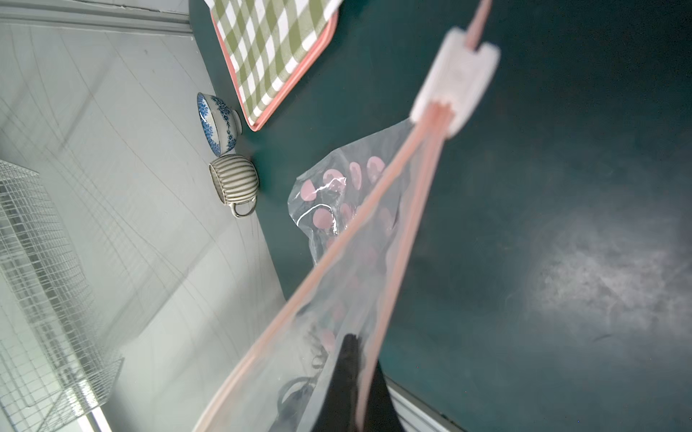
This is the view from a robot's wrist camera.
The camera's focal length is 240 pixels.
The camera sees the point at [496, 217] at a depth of 0.176 m.
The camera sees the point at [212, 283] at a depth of 0.607 m.
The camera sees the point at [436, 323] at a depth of 0.253 m.
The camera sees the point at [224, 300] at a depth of 0.621 m.
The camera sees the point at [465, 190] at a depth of 0.188 m.
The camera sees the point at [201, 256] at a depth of 0.595 m.
